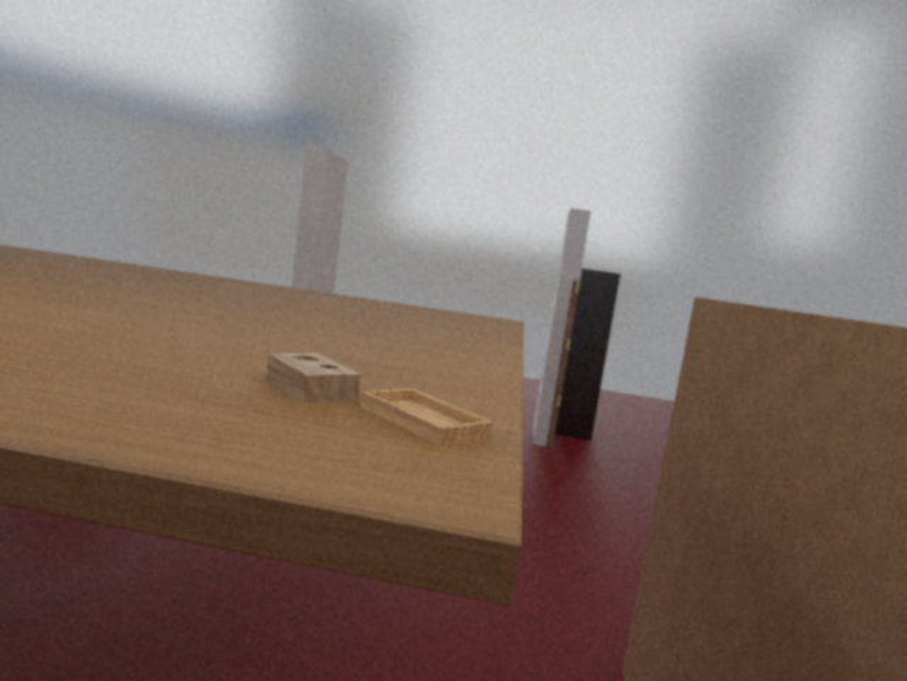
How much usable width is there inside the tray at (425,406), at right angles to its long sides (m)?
0.038
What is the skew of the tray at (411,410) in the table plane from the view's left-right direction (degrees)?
47
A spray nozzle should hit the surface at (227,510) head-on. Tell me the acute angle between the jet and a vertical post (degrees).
90
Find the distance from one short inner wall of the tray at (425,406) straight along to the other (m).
0.079
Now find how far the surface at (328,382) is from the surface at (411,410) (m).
0.061
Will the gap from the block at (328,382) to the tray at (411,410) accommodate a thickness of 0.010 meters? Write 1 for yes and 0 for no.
1
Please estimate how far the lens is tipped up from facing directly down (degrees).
82
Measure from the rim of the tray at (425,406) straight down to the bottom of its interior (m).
0.008
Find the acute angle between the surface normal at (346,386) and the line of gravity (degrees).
90
